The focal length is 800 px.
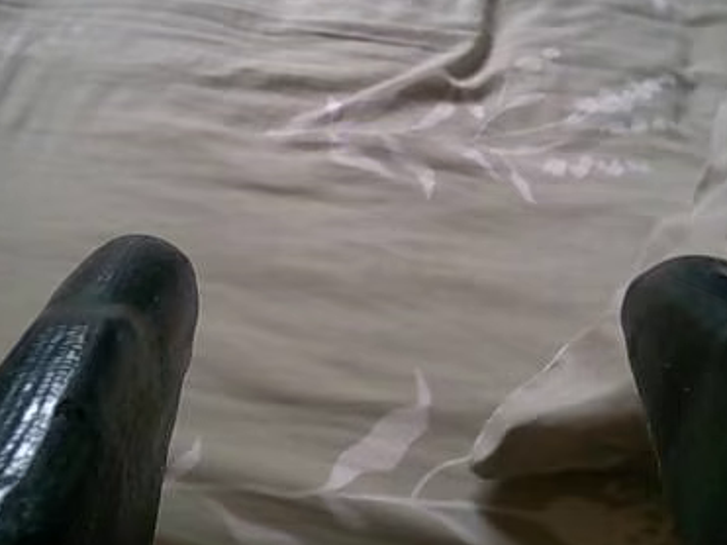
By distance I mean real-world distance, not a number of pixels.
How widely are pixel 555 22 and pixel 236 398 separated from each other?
0.35 metres

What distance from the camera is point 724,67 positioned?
0.53 meters

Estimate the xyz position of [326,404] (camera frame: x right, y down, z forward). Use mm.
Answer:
(-17, 60, 357)

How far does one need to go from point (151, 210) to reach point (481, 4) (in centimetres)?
27.9

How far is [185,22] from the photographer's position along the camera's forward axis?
498mm

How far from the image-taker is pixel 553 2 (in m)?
0.55

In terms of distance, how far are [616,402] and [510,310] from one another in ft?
0.34

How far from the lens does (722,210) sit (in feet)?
1.16

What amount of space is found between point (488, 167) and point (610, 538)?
213 millimetres

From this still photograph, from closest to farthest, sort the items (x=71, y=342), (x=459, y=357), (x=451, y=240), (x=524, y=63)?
(x=71, y=342)
(x=459, y=357)
(x=451, y=240)
(x=524, y=63)

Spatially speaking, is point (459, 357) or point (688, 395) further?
point (459, 357)

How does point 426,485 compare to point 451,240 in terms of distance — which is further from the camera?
point 451,240

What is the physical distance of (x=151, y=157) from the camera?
0.43 meters

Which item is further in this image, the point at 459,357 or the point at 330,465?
the point at 459,357

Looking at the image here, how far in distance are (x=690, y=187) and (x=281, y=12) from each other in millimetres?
281

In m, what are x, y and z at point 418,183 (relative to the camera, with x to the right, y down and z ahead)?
(0.031, -0.050, 0.442)

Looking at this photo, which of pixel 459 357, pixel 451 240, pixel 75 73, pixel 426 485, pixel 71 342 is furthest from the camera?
pixel 75 73

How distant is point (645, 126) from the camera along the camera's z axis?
48.9 cm

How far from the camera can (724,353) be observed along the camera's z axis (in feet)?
0.25

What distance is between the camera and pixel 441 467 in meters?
0.34

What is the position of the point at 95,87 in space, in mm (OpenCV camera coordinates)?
(-158, -109, 459)

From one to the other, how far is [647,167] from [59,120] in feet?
1.13

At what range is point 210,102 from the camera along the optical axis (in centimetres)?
46.2
